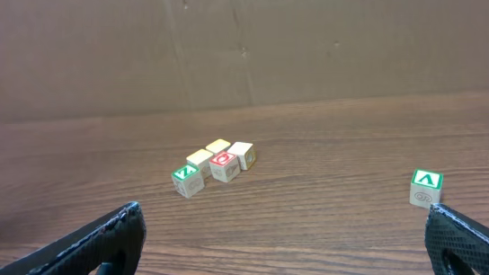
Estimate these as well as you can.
**Question:** Report the longest visible dimension of the pale block seen at (424,185).
**Answer:** Best guess, 4.1 centimetres.

**Question:** Where along the depth axis is the cream hammer-picture cube seen at (187,176), counting from the camera?
**Answer:** 39.2 centimetres from the camera.

**Question:** Planning a pinch grasp: is the cream hammer-picture cube seen at (187,176) narrower than the 7 centimetres finger gap? (yes/no)
**Answer:** Yes

**Question:** What's the camera depth reading for the pale block seen at (424,185)?
**Answer:** Roughly 31.2 centimetres from the viewpoint.

